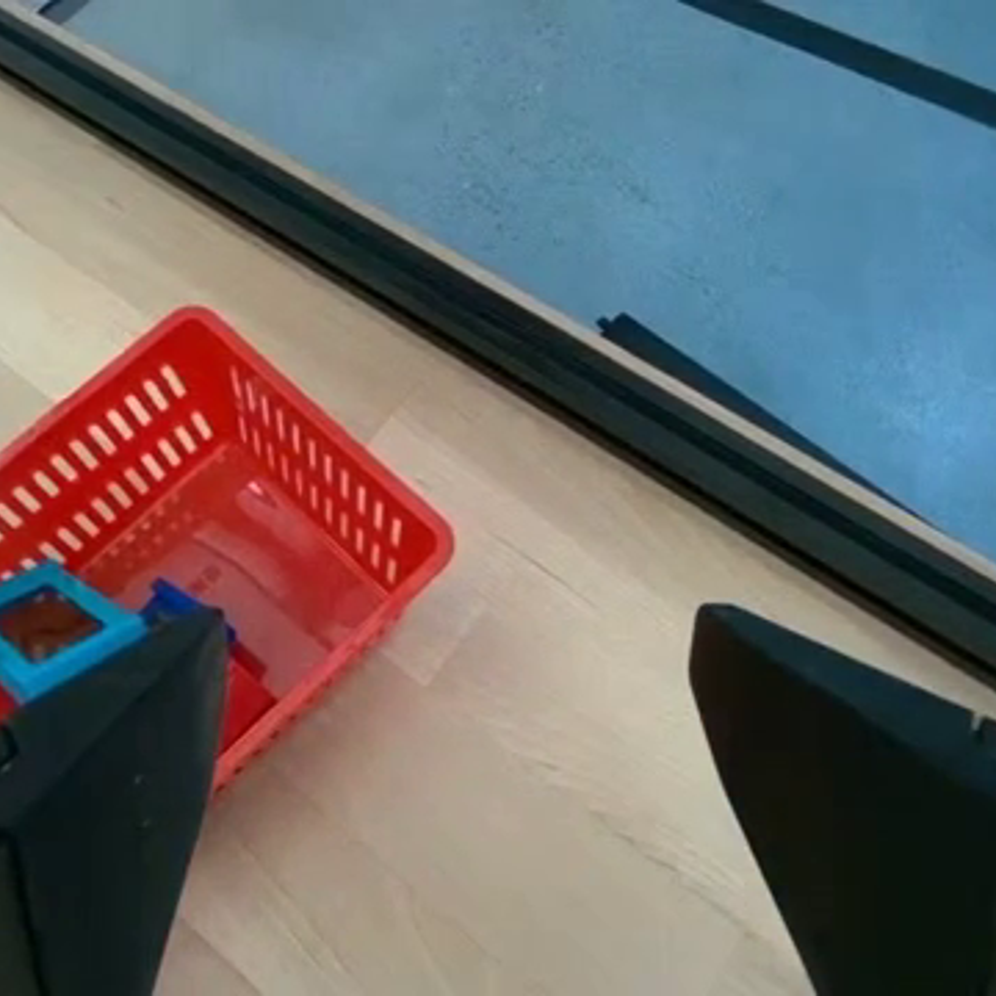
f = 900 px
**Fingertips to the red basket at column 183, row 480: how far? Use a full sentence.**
The straight-line distance between the gripper tips and the red basket is 211 mm.

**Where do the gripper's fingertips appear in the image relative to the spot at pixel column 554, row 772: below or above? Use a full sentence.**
The gripper's fingertips appear above the spot at pixel column 554, row 772 in the image.

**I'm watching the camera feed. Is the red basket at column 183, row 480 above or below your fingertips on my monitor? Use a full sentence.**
In the 2D image, the red basket at column 183, row 480 is above the fingertips.

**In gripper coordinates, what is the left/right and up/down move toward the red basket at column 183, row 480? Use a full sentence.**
To center the red basket at column 183, row 480 on the tool axis, the gripper moves 79 mm left and 47 mm down.

